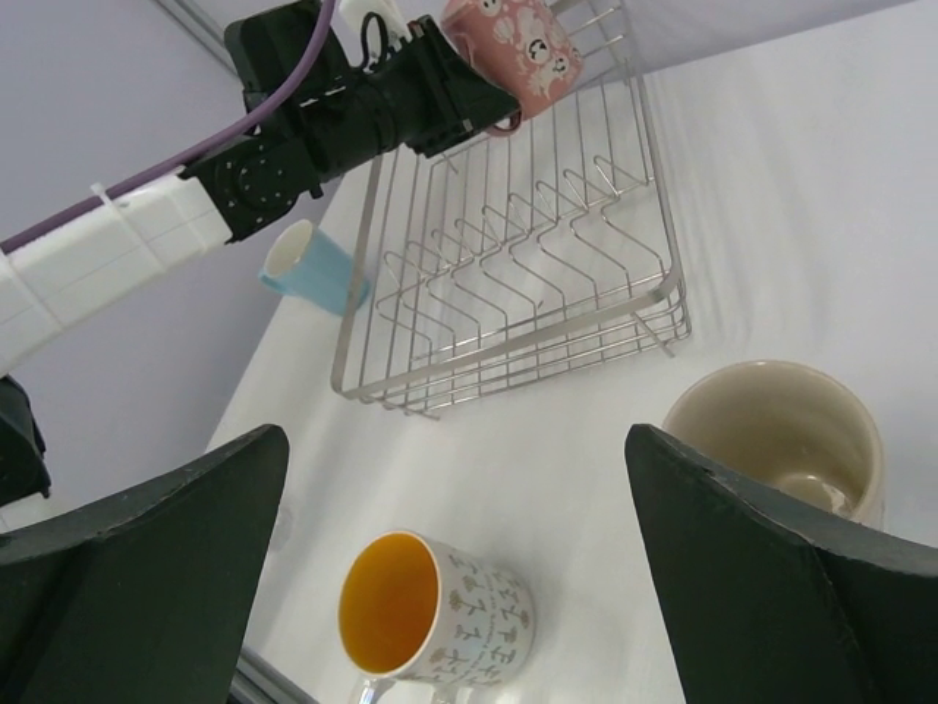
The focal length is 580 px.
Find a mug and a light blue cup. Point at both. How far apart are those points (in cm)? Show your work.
Mug: at (437, 616), depth ≈ 33.0 cm
Light blue cup: at (308, 267), depth ≈ 67.0 cm
Offset in the image plane ≈ 30.5 cm
Depth offset = 67.0 - 33.0 = 34.0 cm
Straight-line distance = sqrt(offset in the image plane^2 + depth offset^2) = sqrt(30.5^2 + 34.0^2) = 45.7 cm
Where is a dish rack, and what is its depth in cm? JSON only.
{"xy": [519, 260], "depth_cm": 60.2}
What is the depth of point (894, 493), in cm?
33.1
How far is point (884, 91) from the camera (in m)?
0.454
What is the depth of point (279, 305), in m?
0.941
